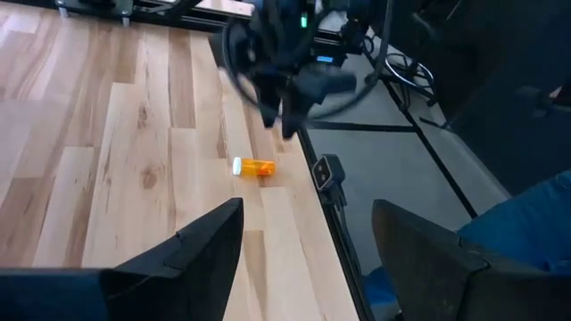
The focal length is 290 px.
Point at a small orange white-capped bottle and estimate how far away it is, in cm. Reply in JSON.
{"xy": [251, 168], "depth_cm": 44.6}
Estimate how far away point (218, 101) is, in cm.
53.6
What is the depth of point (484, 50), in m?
2.02
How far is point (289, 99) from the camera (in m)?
0.32
